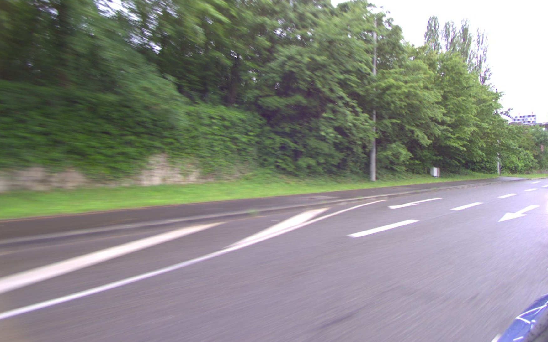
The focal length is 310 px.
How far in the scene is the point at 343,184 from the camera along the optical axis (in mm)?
18827

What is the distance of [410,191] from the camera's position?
1550 cm

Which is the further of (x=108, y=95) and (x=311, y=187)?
(x=311, y=187)

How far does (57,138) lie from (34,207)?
188 inches

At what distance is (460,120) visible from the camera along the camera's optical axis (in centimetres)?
2710

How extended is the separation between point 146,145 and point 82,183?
2940 millimetres

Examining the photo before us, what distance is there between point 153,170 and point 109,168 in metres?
1.91

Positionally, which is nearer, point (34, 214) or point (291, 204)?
point (34, 214)

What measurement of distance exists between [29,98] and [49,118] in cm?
91

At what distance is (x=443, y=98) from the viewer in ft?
89.8

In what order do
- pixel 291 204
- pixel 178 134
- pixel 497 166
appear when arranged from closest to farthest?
pixel 291 204
pixel 178 134
pixel 497 166

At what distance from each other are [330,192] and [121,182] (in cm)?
937

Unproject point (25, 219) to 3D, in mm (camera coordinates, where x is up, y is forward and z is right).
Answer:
(-1099, 7424, -5868)

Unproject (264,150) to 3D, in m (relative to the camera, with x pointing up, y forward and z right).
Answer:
(1.17, 18.42, -0.56)

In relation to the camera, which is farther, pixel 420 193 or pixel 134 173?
pixel 420 193

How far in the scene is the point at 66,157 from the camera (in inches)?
483

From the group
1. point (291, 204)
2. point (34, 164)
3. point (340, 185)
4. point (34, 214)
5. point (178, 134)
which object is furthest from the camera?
point (340, 185)

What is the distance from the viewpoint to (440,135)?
27002 mm

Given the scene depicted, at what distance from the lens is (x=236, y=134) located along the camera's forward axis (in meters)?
17.0

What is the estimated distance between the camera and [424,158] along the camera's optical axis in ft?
93.7

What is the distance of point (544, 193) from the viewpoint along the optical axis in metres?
15.6

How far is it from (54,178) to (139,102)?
14.7 feet

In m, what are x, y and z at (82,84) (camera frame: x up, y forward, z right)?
(3.73, 13.94, -8.61)
